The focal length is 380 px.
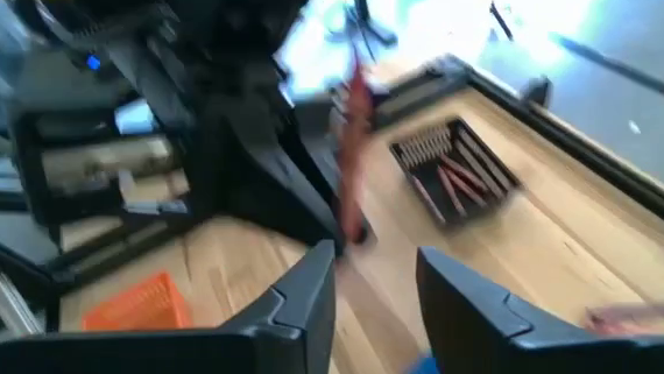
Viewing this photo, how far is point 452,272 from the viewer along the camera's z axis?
3.30 inches

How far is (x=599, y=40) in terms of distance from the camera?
1.997 m

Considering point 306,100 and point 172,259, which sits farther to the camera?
point 172,259

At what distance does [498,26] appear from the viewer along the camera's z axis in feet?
7.563

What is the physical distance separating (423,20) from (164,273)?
100.08 inches

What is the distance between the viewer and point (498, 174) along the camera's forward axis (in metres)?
0.465

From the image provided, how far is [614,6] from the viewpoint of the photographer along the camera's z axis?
7.080ft

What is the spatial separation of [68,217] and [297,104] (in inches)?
4.28

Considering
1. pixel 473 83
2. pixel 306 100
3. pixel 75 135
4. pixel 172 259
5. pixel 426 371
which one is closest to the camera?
pixel 75 135

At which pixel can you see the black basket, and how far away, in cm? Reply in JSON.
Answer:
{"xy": [453, 170], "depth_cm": 52.6}

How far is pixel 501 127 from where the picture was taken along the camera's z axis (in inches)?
22.40

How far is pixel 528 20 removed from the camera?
2273mm

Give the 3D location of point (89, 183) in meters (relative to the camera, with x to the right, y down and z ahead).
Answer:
(-0.099, -0.001, 0.158)

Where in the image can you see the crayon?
(352, 160)

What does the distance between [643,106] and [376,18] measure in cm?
173.9

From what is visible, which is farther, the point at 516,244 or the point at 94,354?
the point at 516,244

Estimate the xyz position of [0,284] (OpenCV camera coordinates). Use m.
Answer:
(-0.405, 0.120, 0.475)

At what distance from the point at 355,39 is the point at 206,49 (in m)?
2.580

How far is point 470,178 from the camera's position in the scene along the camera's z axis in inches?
19.94
